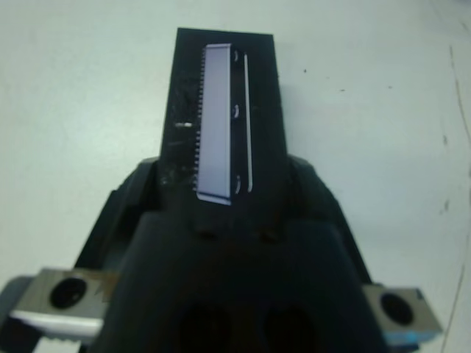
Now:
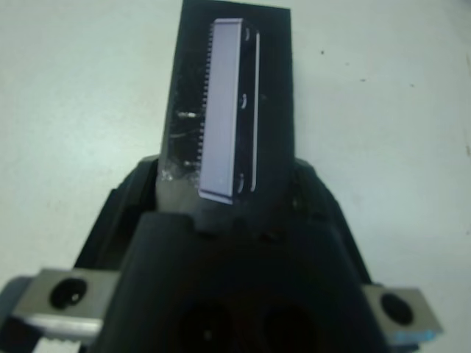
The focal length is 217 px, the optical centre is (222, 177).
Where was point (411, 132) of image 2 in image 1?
[388, 133]
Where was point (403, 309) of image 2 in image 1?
on the gripper
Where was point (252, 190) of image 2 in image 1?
moved
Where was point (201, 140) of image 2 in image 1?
moved
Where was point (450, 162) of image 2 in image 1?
[428, 154]
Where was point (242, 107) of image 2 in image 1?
moved
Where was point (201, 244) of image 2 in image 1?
on the gripper
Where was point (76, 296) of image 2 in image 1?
on the gripper
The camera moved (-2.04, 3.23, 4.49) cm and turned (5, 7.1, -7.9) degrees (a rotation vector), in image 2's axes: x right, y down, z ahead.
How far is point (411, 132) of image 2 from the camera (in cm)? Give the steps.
Same point in image 1: (388, 133)
Lens distortion: small
With the camera's turn undone = (388, 133) rotated by (-5, -7.1, 7.9) degrees = (350, 174)
Shift in x = 350 - 411 = -61 px
Pixels from centre = 350 - 222 = 128 px
Depth = (focal length * move right - pixels from centre * move ahead) / shift = (217 * (-2.04) - 128 * 4.49) / (-61) = (-442.68 - 574.72) / (-61) = -1017.4 / (-61) = 16.7 cm
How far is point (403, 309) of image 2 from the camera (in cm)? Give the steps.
Same point in image 1: it moves with the camera, so can't triangulate
Depth: about 5.2 cm
